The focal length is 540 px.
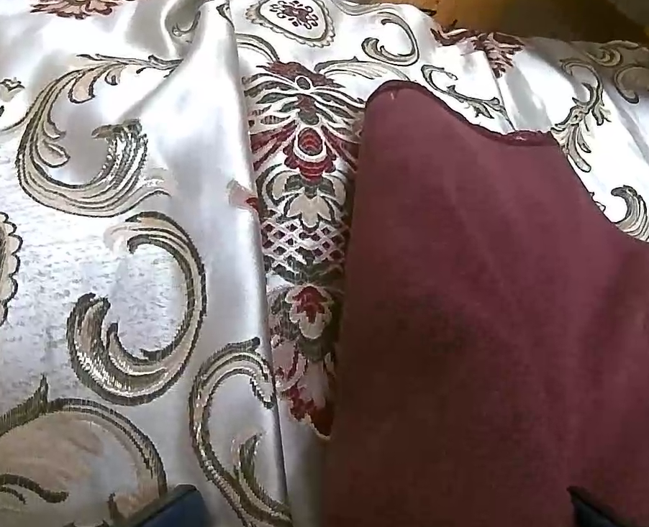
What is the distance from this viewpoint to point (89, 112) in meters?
0.199

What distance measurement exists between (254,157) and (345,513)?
0.457 ft

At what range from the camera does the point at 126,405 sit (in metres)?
0.139

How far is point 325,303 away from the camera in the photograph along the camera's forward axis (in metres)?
0.189

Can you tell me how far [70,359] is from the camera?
139 mm

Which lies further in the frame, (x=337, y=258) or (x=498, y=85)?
(x=498, y=85)

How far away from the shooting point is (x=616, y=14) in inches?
17.14

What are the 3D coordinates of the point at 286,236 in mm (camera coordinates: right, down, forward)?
(-14, -10, 197)

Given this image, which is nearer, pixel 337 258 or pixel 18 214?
pixel 18 214

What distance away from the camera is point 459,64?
34.1 centimetres

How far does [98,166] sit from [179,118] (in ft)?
0.125

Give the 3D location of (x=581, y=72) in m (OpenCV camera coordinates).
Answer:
(0.186, -0.154, 0.361)

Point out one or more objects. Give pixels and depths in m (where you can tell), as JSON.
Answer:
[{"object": "bedspread", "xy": [15, 194], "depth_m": 0.168}, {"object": "garment", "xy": [504, 316]}]

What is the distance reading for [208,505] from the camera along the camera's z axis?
5.10 inches

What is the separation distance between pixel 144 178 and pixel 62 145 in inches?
1.52

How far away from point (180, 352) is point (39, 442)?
0.162ft

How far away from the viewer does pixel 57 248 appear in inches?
6.23

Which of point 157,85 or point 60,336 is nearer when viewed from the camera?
point 60,336
